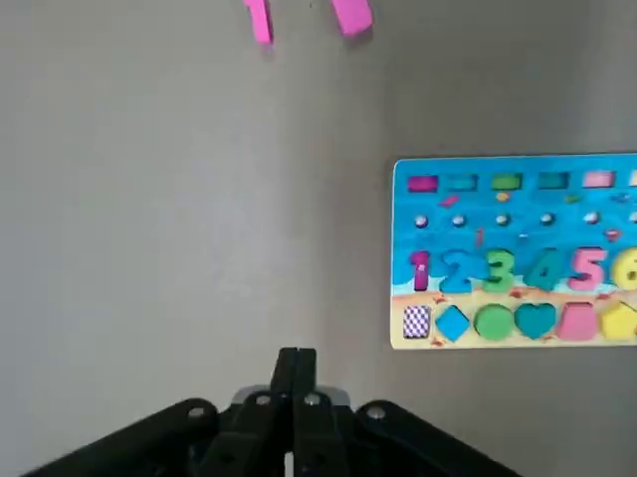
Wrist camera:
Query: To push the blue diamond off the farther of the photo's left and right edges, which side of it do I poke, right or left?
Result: right
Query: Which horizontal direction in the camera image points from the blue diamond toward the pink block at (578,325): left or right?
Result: right
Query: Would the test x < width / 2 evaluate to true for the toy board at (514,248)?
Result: no
